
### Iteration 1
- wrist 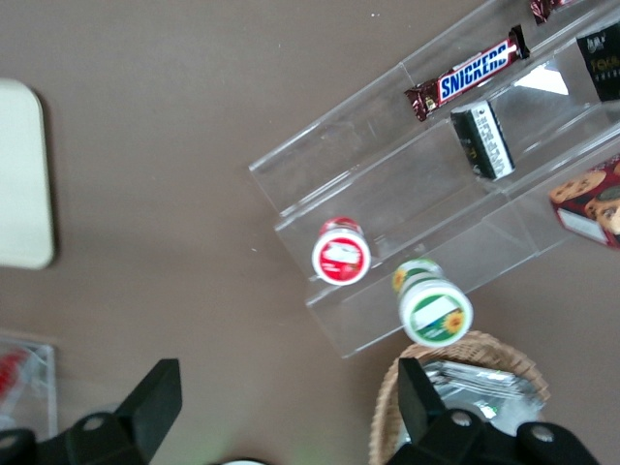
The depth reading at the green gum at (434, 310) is 11.9 inches.

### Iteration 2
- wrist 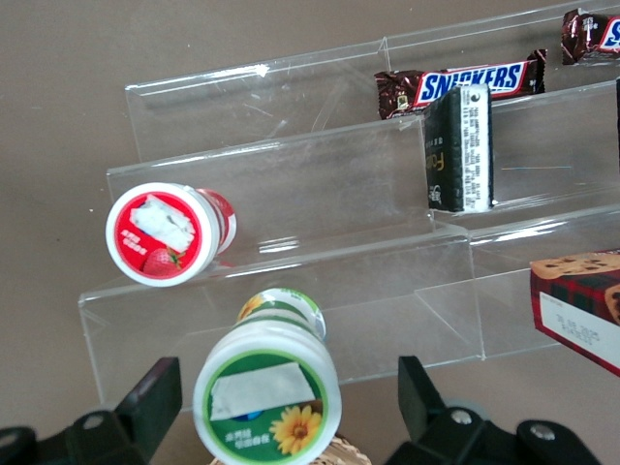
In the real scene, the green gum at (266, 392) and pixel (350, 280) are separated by 4.0 inches, point to point.

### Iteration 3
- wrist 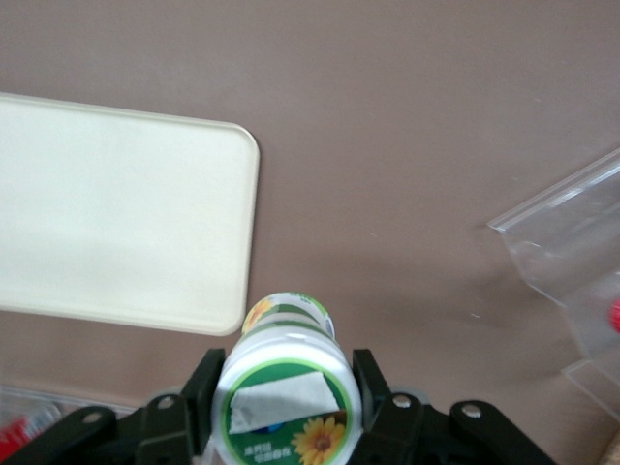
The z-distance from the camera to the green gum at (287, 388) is 4.9 inches.
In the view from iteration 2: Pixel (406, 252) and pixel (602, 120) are 8.9 inches apart.
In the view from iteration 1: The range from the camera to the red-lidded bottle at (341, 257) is 14.3 inches.
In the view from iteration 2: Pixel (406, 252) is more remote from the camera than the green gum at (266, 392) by 3.4 inches.
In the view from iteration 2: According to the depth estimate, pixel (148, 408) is 4.4 inches from the camera.
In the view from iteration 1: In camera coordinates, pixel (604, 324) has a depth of 21.3 inches.
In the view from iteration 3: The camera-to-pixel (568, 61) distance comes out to 17.2 inches.
